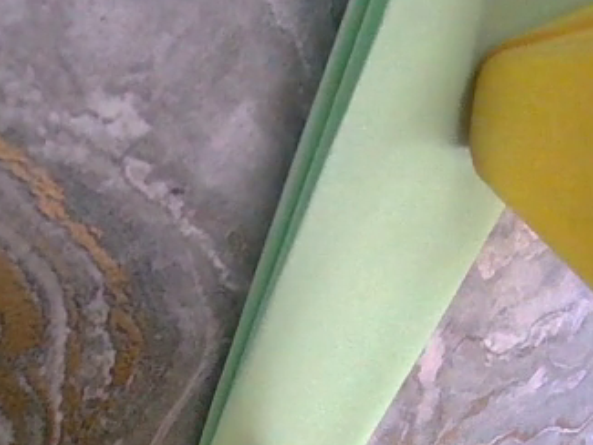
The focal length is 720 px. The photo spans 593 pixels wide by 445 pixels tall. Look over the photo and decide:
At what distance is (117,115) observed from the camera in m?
0.065

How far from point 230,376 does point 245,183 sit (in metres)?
0.023

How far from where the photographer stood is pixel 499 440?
0.435ft

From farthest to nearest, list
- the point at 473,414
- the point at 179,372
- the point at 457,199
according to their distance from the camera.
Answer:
1. the point at 473,414
2. the point at 457,199
3. the point at 179,372

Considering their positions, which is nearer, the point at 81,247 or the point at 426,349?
the point at 81,247

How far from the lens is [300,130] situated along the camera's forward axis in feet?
0.261

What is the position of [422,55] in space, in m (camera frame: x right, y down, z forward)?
(0.015, -0.020, 0.087)

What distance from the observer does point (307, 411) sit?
0.092 meters

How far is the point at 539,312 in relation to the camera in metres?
0.128

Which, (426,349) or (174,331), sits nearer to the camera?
(174,331)

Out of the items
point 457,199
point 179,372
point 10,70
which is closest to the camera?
point 10,70

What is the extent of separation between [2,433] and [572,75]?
0.224 feet

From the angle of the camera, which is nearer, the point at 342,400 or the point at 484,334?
the point at 342,400

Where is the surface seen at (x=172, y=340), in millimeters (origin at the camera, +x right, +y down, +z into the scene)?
(-13, 13, 76)

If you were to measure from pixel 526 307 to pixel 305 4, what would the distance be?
2.86 inches

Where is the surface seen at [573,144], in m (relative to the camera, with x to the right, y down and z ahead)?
(0.030, -0.008, 0.080)

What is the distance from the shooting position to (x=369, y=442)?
0.105m

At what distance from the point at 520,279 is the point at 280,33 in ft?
0.220

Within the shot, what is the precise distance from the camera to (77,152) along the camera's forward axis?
63 mm

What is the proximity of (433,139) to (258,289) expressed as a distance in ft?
0.098

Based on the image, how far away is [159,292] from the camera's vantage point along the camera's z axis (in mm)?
73

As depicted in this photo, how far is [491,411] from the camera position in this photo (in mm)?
128
